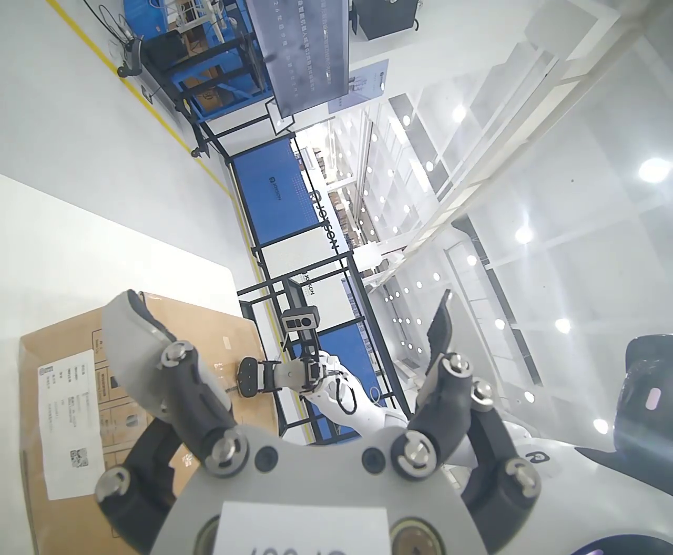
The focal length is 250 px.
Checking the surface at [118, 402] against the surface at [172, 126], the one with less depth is the surface at [118, 402].
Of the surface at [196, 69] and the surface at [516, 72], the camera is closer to the surface at [196, 69].
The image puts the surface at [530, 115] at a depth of 3.66 meters.
